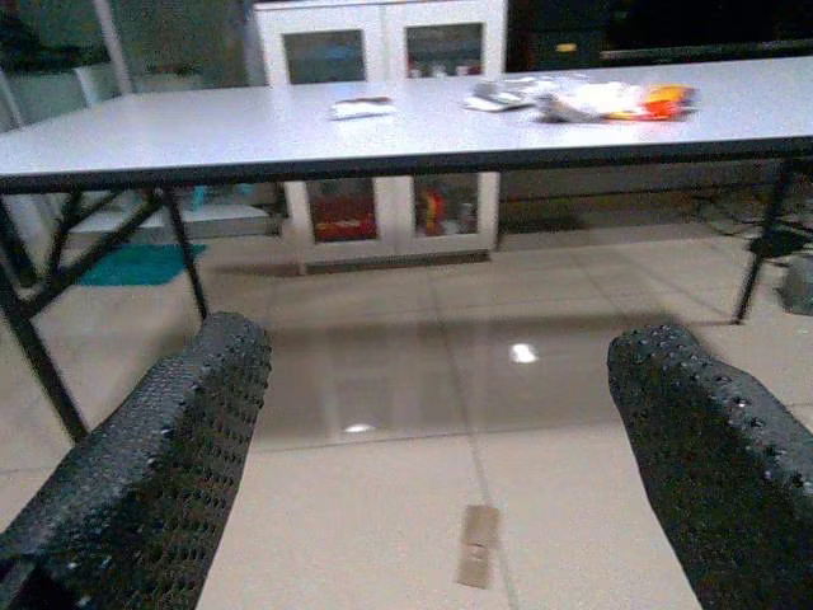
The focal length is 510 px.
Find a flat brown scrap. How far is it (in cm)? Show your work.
Pixel: (473, 543)
Edges: (461, 543), (495, 548)
Size in the image = √((495 - 461)² + (548 - 543)²) = 34 px
Physical size ≈ 6.3 cm
Depth = focal length × physical size / size in the image = 510 × 6.3 / 34 = 94.5 cm
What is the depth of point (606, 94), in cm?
71.1
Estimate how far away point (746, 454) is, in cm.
6.4
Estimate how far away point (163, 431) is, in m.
0.06
